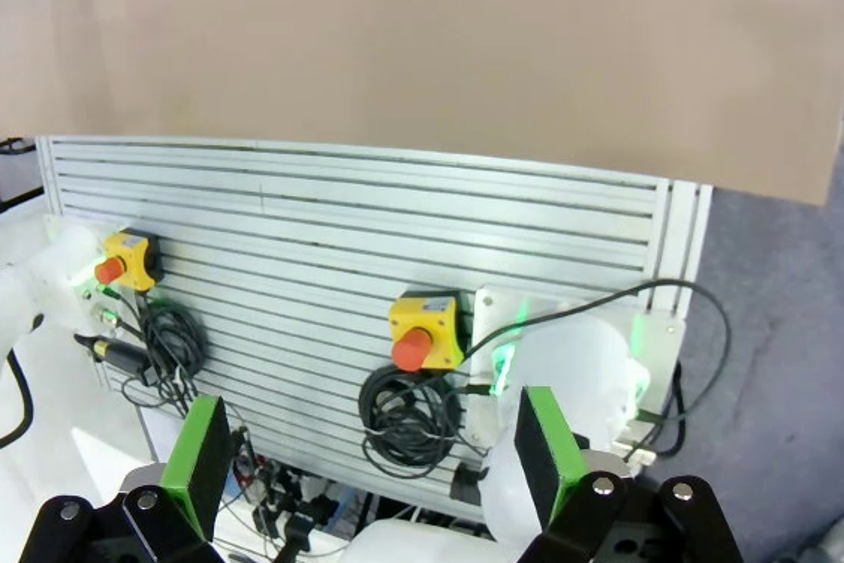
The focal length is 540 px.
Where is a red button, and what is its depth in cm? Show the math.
Pixel: (410, 351)
Opposite edges: (397, 366), (429, 334)
Size in pixels = √((429 - 397)² + (366 - 334)²) = 45 px
Physical size ≈ 4.9 cm
Depth = focal length × physical size / size in pixels = 540 × 4.9 / 45 = 58.8 cm
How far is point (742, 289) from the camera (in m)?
1.14
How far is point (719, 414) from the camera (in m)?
1.28
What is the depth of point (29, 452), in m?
1.01
